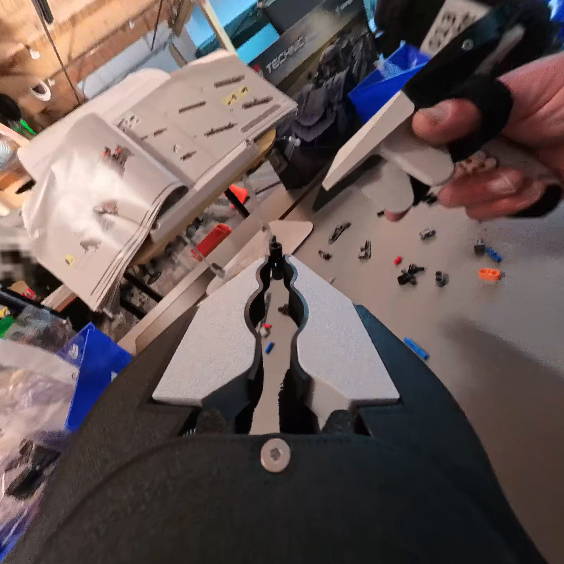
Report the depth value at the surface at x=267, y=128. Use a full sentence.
The camera sees the surface at x=267, y=128 at a depth of 39.9 cm.
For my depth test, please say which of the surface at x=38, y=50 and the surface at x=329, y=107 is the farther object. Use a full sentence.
Depth comparison of the surface at x=38, y=50 and the surface at x=329, y=107: the farther is the surface at x=38, y=50.
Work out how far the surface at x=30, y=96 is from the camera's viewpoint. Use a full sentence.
The range from the camera to the surface at x=30, y=96 is 473.5 cm.
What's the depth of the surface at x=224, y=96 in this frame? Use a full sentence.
The camera depth at the surface at x=224, y=96 is 41.4 cm.
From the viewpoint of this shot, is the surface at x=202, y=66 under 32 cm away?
no
